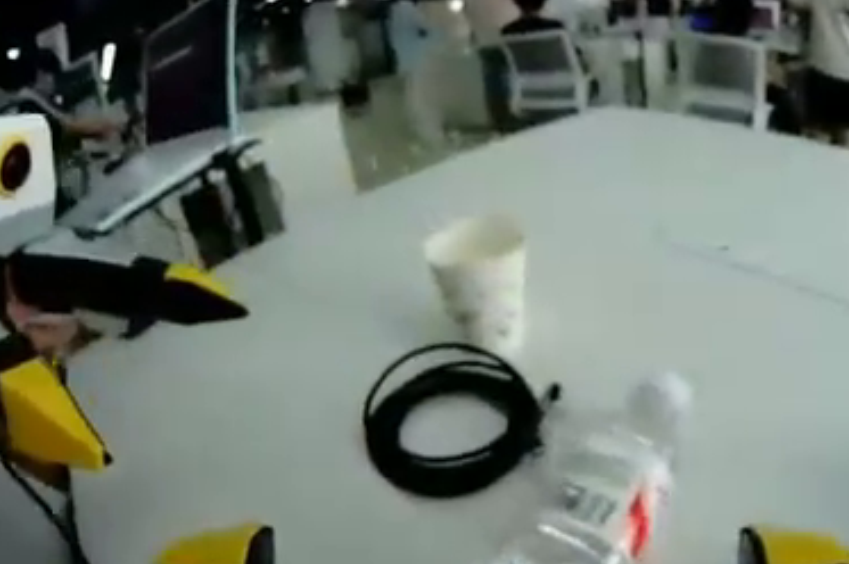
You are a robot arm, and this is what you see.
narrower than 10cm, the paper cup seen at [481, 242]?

yes

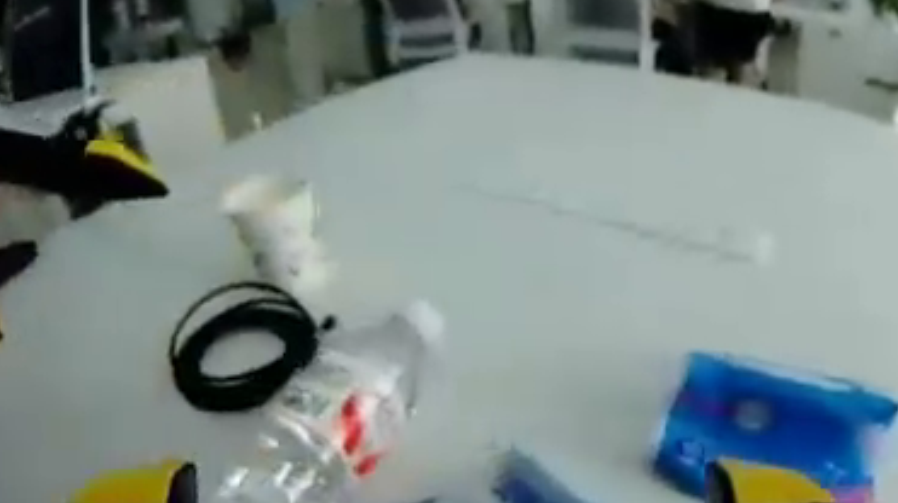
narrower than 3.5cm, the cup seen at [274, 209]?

no

